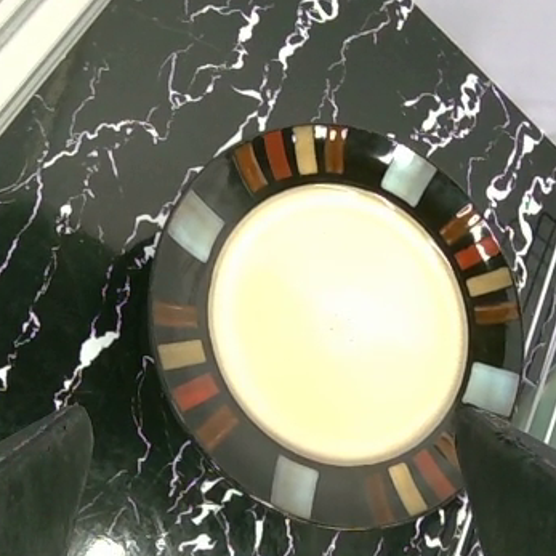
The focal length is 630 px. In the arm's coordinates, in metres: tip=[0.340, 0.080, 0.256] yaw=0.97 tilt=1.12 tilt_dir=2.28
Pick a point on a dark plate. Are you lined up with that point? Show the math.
Dark plate: at (353, 495)
Where the gripper would land, going straight down: (82, 444)
Offset right in the picture ≈ 0.119 m
Offset up in the picture ≈ -0.025 m
Picture right, in the arm's axes = (cos(yaw), sin(yaw)) = (cos(0.97), sin(0.97)) = (0.565, 0.825)
Picture up, in the arm's axes = (-sin(yaw), cos(yaw)) = (-0.825, 0.565)
Move = offset right × picture right + offset up × picture up = 0.119 × (0.565, 0.825) + (-0.025) × (-0.825, 0.565) = (0.088, 0.084) m
New position = tip + move = (0.340, 0.080) + (0.088, 0.084) = (0.428, 0.164) m
Length of the move = √(0.088² + 0.084²) = 0.122 m
Lined up (within 0.02 m)? 0.122 ≥ 0.02, so no
